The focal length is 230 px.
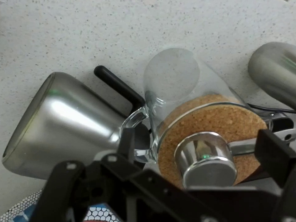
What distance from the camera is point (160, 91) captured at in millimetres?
298

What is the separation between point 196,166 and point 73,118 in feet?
0.564

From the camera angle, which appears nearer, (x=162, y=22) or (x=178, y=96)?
(x=178, y=96)

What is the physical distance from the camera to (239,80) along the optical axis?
0.413 m

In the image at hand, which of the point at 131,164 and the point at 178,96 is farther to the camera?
the point at 178,96

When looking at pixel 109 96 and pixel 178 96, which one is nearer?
pixel 178 96

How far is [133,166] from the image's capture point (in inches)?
4.15

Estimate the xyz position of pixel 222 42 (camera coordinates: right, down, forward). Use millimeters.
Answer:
(122, -113, 372)

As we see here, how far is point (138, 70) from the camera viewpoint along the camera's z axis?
0.382 m

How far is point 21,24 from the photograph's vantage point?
328 mm

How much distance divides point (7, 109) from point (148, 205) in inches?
15.52

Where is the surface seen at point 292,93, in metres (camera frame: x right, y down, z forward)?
(0.200, -0.025, 0.311)

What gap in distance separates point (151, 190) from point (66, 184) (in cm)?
3.6

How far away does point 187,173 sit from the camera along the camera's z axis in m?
0.185

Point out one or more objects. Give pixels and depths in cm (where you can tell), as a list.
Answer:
- silver measuring spoon [199,151]: 18.6 cm
- steel pitcher [70,123]: 28.2 cm
- clear glass jar [174,70]
- jar cork [242,121]: 20.1 cm

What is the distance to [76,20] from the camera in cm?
33.2

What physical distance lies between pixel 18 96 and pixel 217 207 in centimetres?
39.0

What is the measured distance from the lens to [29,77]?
0.369 metres
